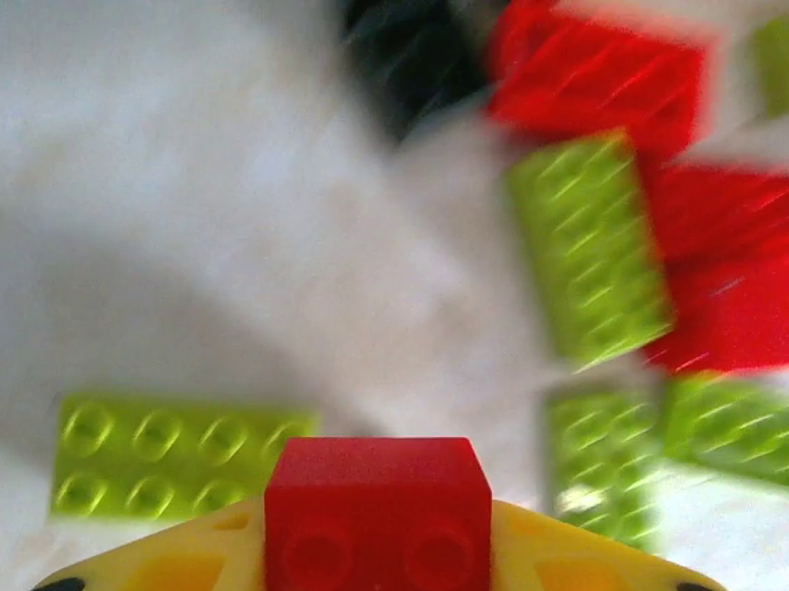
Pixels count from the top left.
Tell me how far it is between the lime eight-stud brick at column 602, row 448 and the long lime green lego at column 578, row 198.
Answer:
Around 78 millimeters.
